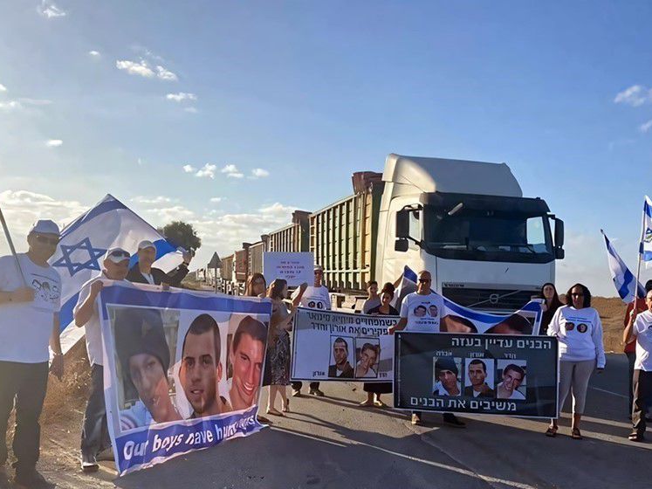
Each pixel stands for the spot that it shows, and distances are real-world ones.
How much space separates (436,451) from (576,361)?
7.03 feet

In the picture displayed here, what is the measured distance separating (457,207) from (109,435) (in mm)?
6963

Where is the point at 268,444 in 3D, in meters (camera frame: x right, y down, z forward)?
(-0.62, 2.17, 6.70)

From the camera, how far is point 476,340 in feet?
24.9

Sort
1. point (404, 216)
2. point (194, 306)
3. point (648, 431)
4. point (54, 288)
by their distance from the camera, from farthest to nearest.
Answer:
point (404, 216), point (648, 431), point (194, 306), point (54, 288)

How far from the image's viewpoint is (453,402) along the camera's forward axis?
7.49 m

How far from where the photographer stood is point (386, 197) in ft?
40.7

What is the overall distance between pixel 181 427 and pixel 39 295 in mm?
1807

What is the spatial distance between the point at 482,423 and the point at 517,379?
93 cm

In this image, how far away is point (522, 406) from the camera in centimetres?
741

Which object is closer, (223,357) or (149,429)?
(149,429)

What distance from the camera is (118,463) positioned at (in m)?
5.20

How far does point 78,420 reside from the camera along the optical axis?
25.4ft

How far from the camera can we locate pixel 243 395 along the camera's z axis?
7020 mm

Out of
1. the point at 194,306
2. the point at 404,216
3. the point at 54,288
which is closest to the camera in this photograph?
the point at 54,288

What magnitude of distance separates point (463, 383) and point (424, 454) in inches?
52.6

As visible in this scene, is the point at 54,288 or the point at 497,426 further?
the point at 497,426

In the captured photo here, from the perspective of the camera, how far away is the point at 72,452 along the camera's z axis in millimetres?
6332

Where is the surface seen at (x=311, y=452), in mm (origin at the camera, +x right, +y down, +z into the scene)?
(-152, 2188, 6473)

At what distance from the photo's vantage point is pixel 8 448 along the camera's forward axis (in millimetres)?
5943

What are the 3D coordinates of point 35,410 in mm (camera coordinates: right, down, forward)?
(-2431, 1394, 5281)

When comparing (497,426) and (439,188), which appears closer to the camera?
(497,426)

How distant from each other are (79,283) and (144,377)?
312 centimetres
